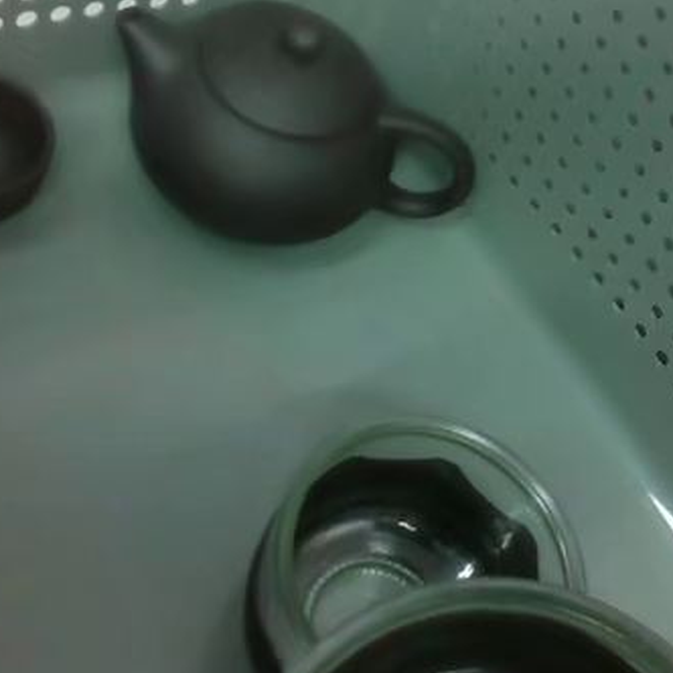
Could a parallel gripper set to 20 centimeters close around the dark teapot? -> Yes.
